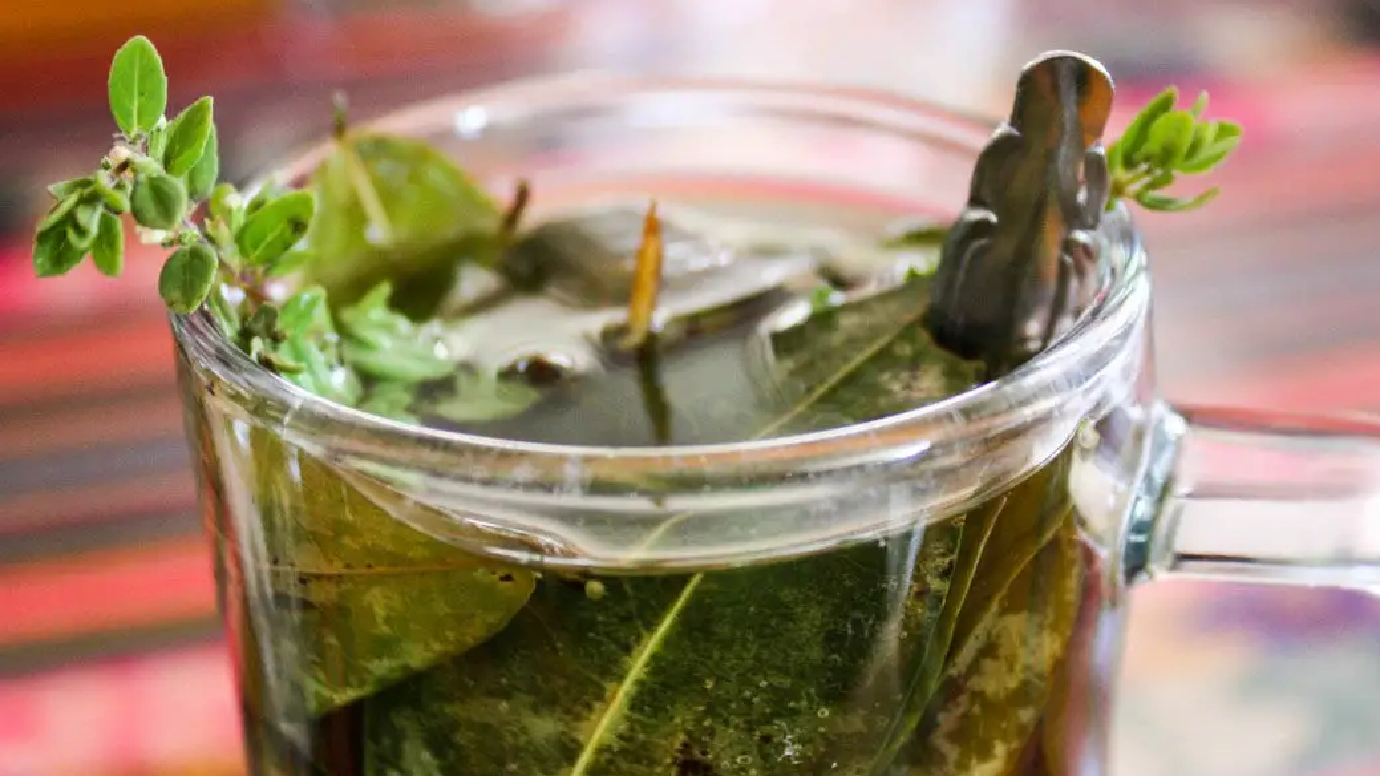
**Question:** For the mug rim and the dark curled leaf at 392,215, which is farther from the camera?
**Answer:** The dark curled leaf

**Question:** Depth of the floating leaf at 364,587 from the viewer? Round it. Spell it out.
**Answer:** Twenty centimetres

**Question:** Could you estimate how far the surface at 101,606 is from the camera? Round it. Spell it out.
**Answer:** Thirty-three centimetres

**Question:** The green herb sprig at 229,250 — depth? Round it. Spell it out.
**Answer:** Twenty-one centimetres

